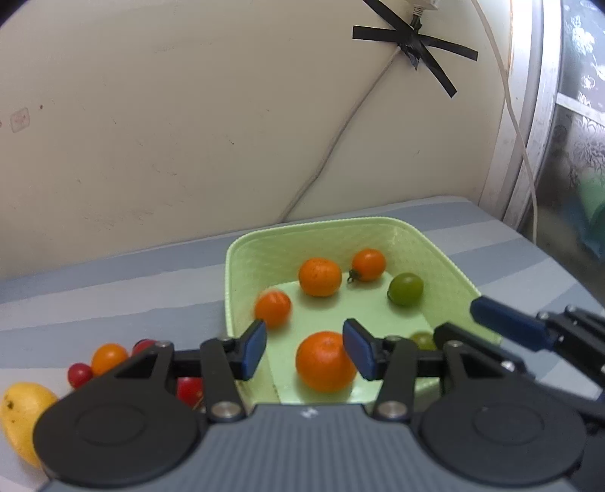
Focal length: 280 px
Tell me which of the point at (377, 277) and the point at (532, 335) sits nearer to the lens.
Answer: the point at (532, 335)
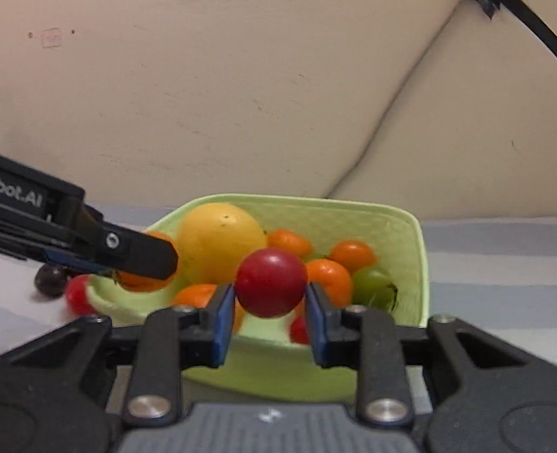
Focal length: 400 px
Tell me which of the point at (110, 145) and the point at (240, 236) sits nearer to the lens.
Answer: the point at (240, 236)
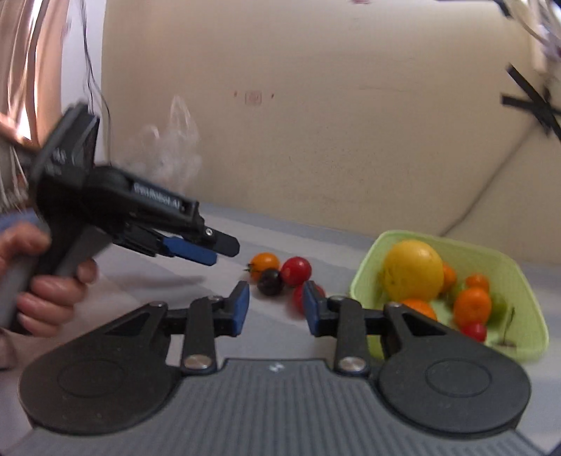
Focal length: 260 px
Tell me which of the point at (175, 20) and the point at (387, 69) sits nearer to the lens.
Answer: the point at (387, 69)
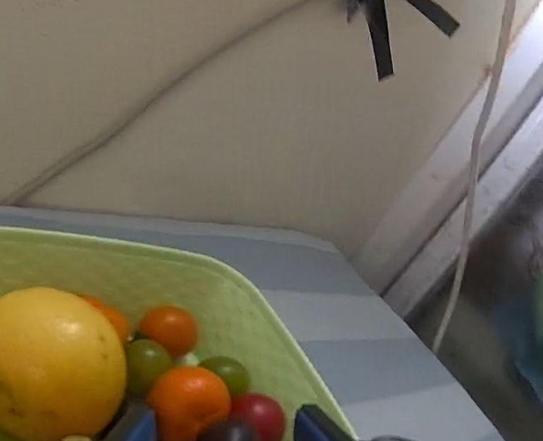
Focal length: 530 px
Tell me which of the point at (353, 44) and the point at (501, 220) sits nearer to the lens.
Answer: the point at (353, 44)
